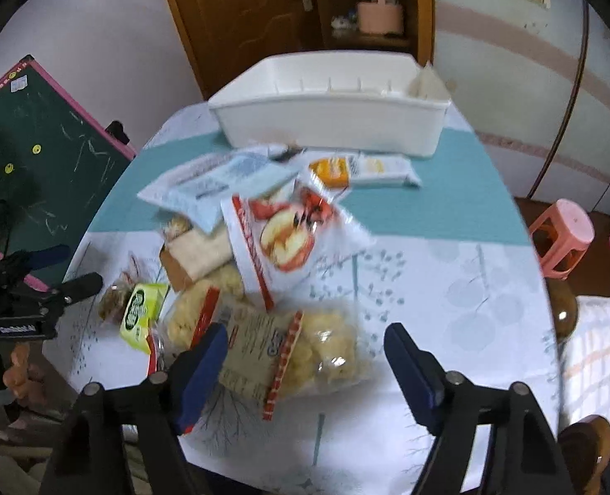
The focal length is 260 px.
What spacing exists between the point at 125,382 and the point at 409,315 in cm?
27.5

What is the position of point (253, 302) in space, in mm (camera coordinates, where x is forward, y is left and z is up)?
(175, 37, -39)

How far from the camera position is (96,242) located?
30.4 cm

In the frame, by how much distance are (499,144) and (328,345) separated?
3.968 feet

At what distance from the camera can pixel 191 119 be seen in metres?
0.48

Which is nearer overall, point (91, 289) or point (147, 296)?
point (91, 289)

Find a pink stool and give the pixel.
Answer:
(562,238)

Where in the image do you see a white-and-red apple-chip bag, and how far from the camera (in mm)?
(288, 238), 170 mm

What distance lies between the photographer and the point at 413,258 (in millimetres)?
213

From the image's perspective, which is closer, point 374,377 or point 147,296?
point 374,377

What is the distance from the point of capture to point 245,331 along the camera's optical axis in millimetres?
150

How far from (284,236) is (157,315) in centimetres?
15.6

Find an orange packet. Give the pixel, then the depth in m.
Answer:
(334, 169), 0.265 m

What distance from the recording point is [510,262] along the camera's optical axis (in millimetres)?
191

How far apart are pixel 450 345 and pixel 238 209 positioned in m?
0.20

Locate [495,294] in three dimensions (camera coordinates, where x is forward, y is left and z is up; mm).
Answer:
(177, -171, -41)

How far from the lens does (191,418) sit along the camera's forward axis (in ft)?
0.20

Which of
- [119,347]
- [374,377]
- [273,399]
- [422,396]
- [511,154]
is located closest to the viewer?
[422,396]

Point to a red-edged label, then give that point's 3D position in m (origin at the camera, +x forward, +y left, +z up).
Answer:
[283, 359], at (0.133, 0.012, -0.063)

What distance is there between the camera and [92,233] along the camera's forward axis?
321mm

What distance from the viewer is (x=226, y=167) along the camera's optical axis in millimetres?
268
